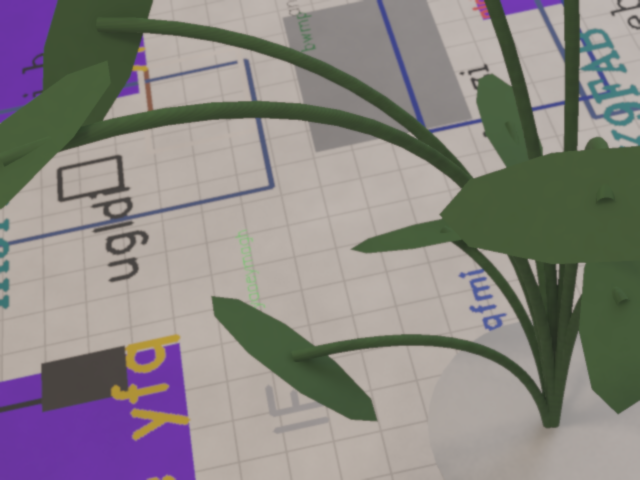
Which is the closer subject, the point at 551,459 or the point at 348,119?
the point at 348,119

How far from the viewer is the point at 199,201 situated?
2.139ft

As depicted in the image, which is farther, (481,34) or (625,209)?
(481,34)

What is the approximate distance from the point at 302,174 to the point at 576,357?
0.250 meters

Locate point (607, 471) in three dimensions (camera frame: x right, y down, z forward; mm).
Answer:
(110, 88, 419)

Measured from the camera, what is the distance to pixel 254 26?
74.6 centimetres

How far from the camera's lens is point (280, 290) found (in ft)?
1.981

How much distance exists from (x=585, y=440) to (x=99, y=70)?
0.868 feet

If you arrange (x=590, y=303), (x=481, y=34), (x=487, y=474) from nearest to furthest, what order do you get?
(x=590, y=303), (x=487, y=474), (x=481, y=34)

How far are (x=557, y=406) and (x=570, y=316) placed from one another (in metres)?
0.066

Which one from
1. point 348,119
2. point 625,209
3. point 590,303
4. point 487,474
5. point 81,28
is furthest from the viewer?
point 487,474

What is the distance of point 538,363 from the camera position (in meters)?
0.408

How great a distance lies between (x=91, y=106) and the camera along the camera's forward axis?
0.236 m

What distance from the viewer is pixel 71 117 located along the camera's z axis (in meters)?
0.236

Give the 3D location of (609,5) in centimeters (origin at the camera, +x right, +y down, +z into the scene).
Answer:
(18.9, -15.3, 71.7)

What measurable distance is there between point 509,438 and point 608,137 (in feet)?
0.889

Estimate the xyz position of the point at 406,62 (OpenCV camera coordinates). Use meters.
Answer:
(0.056, -0.114, 0.706)

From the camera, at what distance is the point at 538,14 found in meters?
0.720

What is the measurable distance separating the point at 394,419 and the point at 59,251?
0.744 feet

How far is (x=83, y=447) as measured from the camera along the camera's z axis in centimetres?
55.6

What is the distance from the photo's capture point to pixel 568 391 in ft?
1.452

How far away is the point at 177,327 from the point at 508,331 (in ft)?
0.674
